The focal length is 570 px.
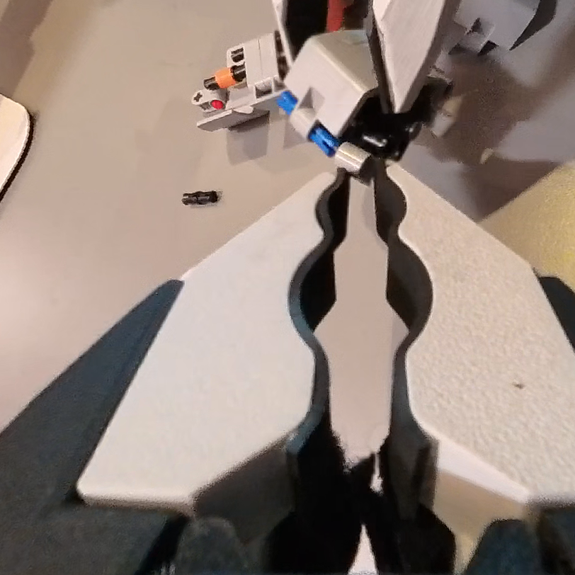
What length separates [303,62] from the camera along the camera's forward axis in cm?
14.6

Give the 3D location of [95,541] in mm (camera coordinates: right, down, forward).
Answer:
(-19, 26, 65)

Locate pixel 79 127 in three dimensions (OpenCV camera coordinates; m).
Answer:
(-0.109, -0.089, 0.321)

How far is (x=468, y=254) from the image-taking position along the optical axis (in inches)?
3.80

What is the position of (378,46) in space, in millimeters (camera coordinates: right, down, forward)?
(22, -57, 128)

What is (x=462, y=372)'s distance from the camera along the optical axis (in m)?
0.077

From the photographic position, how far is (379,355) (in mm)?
181

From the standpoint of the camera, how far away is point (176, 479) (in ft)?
0.228

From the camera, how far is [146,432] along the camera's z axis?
0.075 meters

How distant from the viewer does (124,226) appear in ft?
0.899

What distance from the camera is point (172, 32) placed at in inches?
11.60

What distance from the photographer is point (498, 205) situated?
0.167 metres
